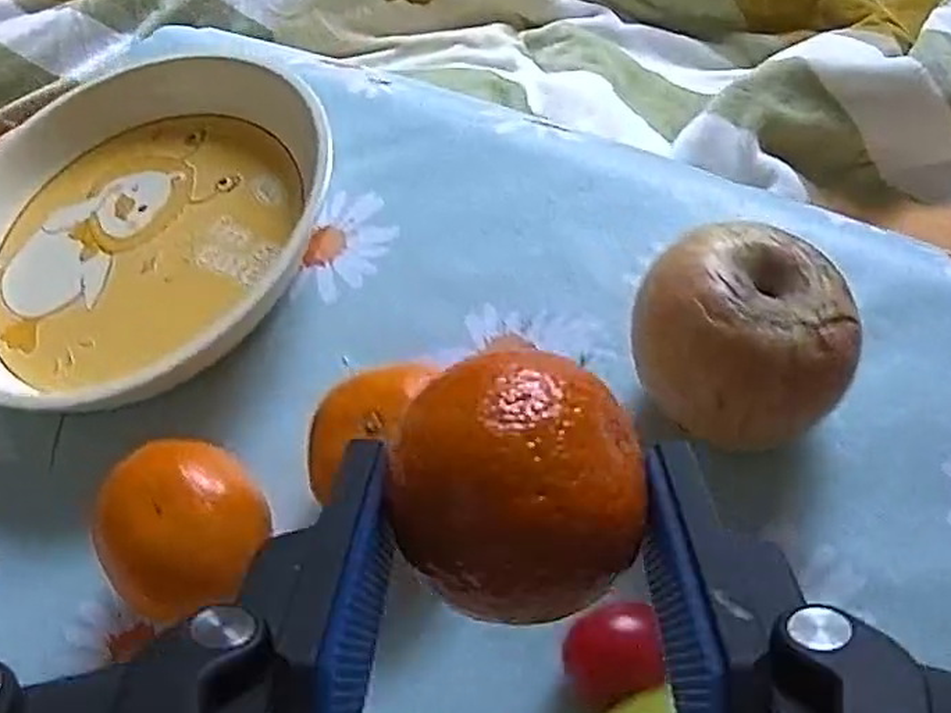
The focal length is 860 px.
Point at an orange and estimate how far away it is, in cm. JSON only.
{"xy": [520, 489], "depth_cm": 10.1}
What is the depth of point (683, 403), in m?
0.247
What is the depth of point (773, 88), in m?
0.526
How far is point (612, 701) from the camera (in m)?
0.213
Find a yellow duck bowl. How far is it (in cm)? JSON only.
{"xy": [145, 248], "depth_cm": 35.6}
